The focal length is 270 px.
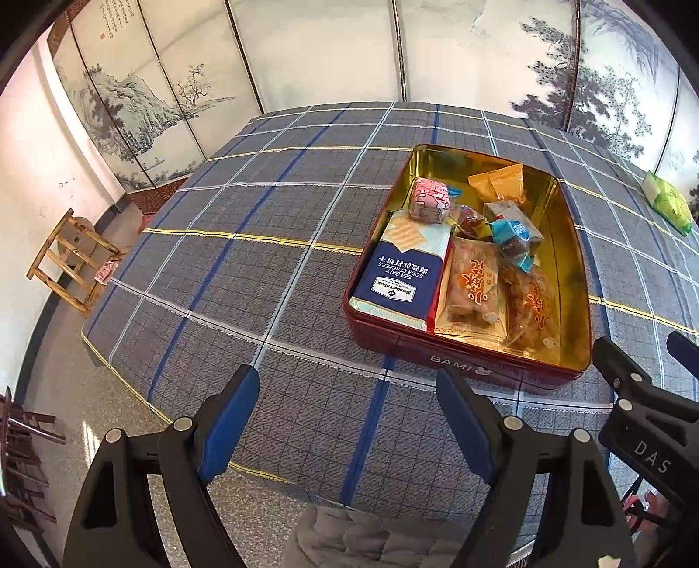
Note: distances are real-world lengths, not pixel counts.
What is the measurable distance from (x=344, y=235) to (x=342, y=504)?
240 mm

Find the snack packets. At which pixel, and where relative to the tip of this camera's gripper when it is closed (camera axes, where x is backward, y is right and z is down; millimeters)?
(474, 286), offset (-62, 99, -43)

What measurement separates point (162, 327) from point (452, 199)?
345 millimetres

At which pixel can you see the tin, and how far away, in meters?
(564, 245), 0.194 meters

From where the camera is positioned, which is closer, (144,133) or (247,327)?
(247,327)

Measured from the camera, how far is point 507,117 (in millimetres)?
426

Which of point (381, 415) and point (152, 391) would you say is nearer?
point (381, 415)

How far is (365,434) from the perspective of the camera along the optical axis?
16.6 centimetres

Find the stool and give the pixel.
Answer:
[72,258]

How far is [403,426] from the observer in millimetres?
165

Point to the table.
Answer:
(262, 262)

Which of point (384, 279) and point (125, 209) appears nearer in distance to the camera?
point (384, 279)

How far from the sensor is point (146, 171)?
3.746 ft

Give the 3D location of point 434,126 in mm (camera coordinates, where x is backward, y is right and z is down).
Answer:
(-398, 158, -308)

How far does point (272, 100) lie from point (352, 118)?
0.475 m

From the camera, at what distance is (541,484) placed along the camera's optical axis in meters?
0.118

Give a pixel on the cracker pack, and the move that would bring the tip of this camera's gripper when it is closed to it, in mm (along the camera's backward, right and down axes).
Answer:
(400, 280), offset (-61, 38, -47)

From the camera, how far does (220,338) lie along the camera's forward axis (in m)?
0.225

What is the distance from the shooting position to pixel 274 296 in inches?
9.50

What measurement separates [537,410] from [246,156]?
0.566 meters

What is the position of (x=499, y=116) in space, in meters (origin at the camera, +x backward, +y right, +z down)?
(-0.429, 0.337, -0.402)

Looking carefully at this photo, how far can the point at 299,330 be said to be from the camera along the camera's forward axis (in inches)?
8.58
